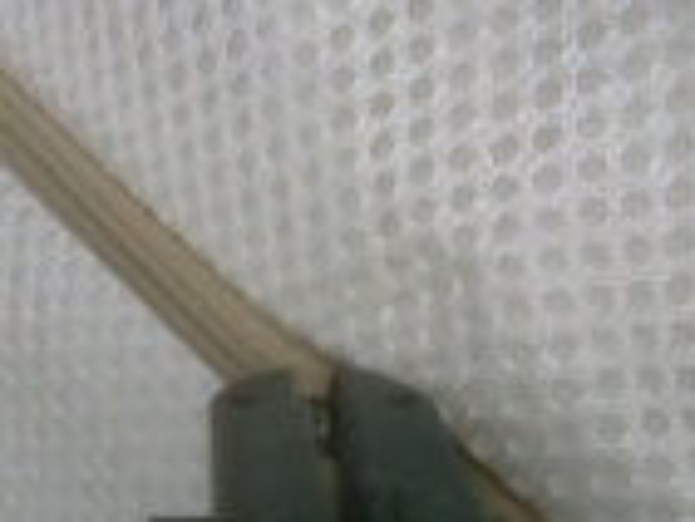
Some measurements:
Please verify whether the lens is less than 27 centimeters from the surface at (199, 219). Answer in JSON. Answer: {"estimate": true}
